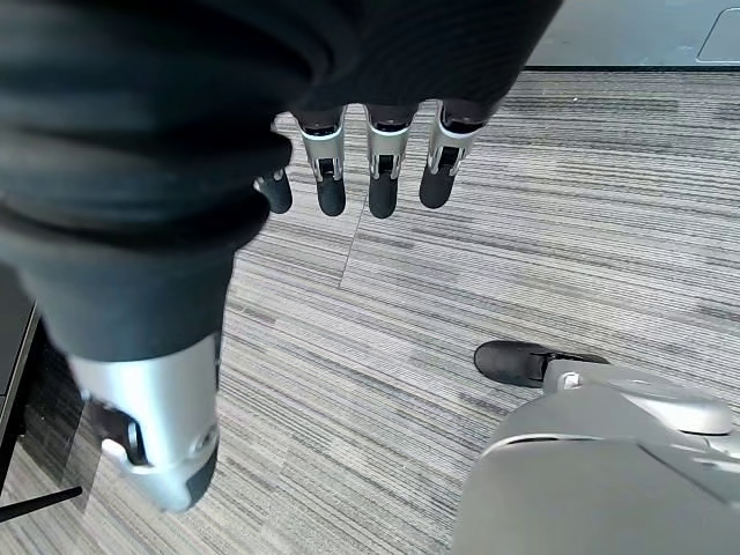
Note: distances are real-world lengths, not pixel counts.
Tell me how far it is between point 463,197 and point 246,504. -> About 71.7 centimeters.
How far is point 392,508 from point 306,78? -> About 66.4 centimeters.
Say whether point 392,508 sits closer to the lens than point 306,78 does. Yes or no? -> No.
